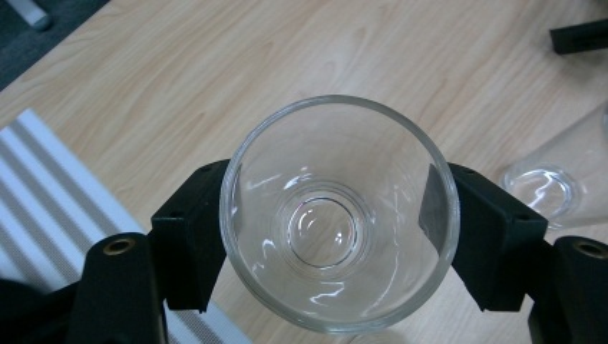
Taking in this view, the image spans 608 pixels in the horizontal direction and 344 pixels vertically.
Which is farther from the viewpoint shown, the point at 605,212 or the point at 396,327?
the point at 396,327

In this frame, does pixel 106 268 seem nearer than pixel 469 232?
Yes

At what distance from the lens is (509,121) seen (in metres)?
0.266

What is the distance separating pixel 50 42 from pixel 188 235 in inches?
63.67

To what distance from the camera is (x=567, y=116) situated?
10.35 inches

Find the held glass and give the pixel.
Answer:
(337, 215)

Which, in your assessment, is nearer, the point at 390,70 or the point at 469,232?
the point at 469,232

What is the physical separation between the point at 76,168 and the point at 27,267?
0.295 feet

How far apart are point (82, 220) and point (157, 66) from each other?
162 millimetres

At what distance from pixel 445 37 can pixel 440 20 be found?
0.069 ft

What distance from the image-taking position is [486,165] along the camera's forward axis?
0.255 metres

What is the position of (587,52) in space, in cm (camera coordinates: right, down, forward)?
(25.6, -10.9, 28.1)

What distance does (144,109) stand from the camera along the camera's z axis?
0.981 ft

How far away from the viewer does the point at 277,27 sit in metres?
0.317

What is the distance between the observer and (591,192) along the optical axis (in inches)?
6.63

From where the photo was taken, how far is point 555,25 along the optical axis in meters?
0.293

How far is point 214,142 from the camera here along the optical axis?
0.282m

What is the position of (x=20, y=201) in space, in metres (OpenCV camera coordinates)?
(-0.256, 0.026, 0.279)
